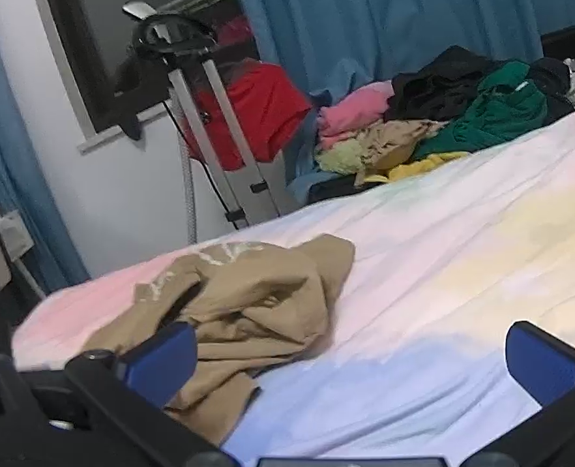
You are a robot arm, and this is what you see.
Prompt: Distance from pixel column 257, row 320 to pixel column 380, row 369 in meters? Round it.
Response: 0.11 m

Prompt: What distance is there between pixel column 117, row 86 and pixel column 218, row 68 in meters? Round it.
Response: 0.75 m

Prompt: Which is nearest the camera out of pixel column 117, row 86 and pixel column 257, row 320?
Response: pixel column 257, row 320

Prompt: Give the depth of pixel column 276, row 98 relative to the camera. Answer in meters. Round it.
Response: 1.35 m

